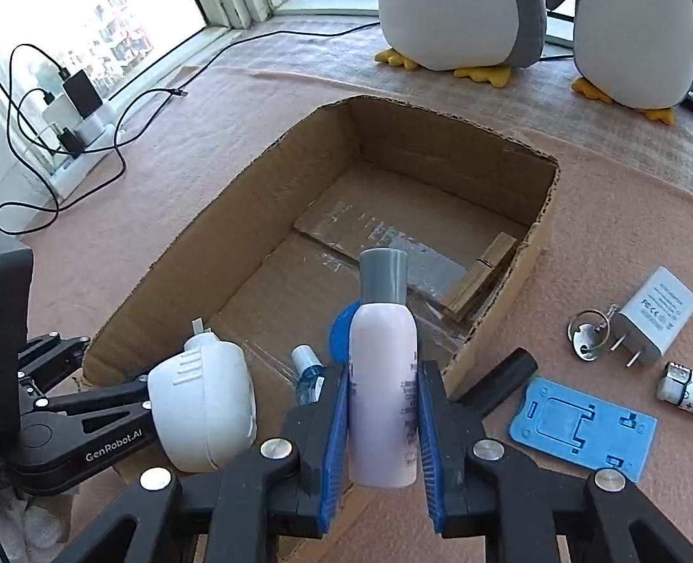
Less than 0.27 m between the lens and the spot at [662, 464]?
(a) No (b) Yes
b
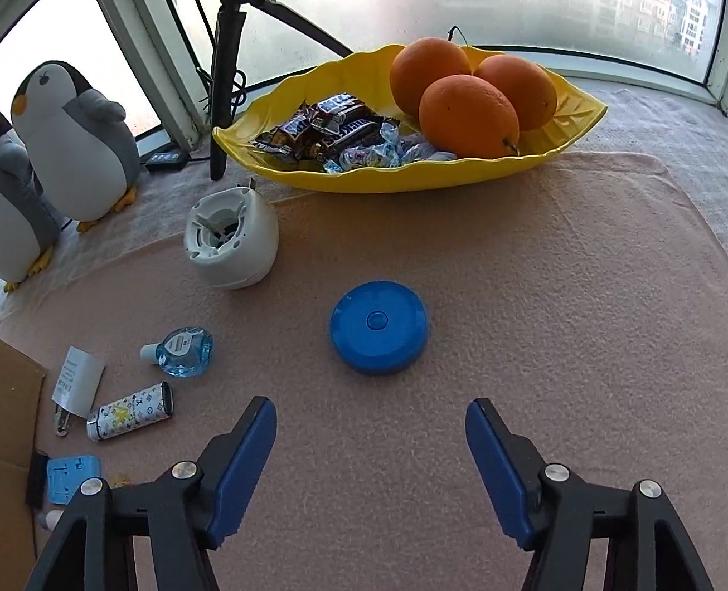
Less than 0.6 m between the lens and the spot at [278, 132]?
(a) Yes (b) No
a
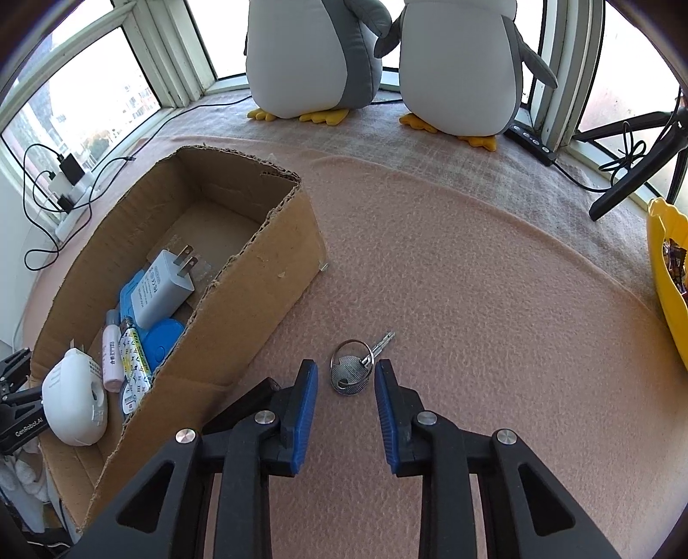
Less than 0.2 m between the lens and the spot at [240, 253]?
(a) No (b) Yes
b
